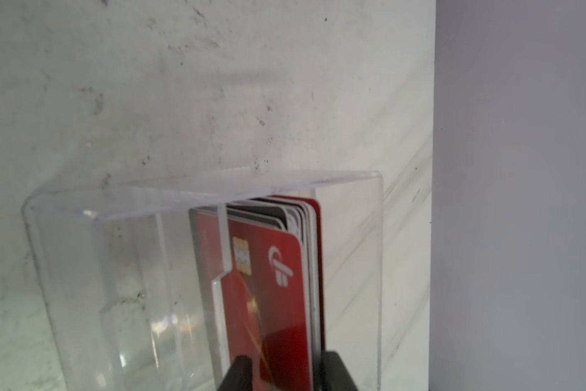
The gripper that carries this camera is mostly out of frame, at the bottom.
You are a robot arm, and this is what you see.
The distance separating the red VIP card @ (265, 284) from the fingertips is 0.03 metres.
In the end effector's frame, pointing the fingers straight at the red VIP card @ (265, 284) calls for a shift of 0.01 metres left and 0.03 metres up.
